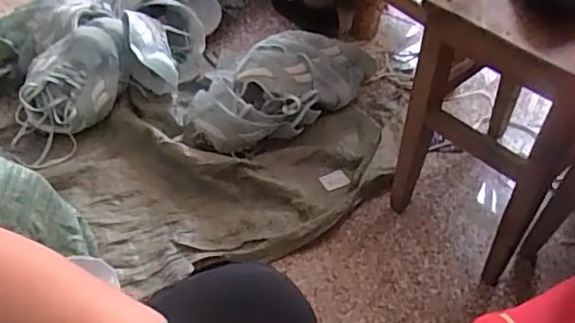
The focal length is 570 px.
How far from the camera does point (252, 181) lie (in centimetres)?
103.1

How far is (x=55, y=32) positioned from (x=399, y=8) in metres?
0.724

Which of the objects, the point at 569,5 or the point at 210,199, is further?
the point at 210,199

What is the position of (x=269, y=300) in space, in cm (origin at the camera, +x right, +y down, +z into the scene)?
(-1.4, 10.5, 43.0)

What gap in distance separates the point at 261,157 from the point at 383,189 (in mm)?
232

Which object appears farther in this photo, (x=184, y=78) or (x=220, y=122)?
(x=184, y=78)

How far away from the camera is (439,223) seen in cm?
99.6

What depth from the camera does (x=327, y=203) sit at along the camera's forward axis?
1019mm

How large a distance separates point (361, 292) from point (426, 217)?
0.190 meters

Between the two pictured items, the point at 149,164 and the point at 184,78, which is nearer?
the point at 149,164

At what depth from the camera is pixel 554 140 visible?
70.9 centimetres

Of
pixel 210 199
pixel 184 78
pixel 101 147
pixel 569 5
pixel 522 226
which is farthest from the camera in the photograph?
pixel 184 78

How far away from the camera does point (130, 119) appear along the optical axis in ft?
3.757

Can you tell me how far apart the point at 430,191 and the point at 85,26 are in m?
0.765

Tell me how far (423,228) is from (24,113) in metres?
0.830

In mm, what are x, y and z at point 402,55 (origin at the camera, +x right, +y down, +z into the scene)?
(263, -242, 1302)

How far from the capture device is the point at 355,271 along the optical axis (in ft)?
3.081

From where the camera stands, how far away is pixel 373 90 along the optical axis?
4.026 ft

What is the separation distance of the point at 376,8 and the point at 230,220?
23.64 inches

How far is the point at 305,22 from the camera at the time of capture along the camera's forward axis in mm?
1424

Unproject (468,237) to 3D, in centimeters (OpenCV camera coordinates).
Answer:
(31.0, 13.1, 97.9)

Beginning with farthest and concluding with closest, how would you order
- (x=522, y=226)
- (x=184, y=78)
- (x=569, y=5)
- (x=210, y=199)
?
(x=184, y=78) > (x=210, y=199) > (x=522, y=226) > (x=569, y=5)

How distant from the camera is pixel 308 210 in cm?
101.4
